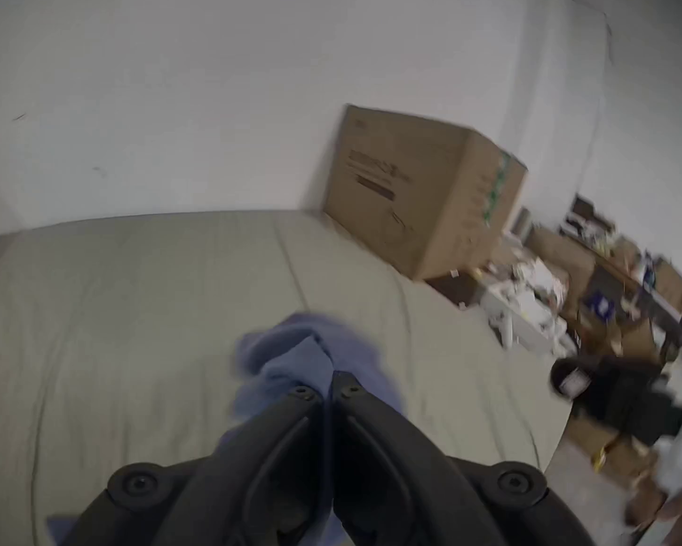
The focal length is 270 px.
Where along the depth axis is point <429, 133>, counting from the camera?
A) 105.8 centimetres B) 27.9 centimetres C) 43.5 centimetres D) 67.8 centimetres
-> D)
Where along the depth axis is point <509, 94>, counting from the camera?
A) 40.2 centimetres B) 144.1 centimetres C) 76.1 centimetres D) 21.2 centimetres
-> B)
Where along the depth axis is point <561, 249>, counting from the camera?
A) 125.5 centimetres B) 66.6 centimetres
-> A)
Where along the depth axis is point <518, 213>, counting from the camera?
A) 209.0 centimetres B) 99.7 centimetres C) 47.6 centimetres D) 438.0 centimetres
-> A)
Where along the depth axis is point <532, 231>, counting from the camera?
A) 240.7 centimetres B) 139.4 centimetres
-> B)
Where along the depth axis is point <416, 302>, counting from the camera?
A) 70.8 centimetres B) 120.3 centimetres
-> A)
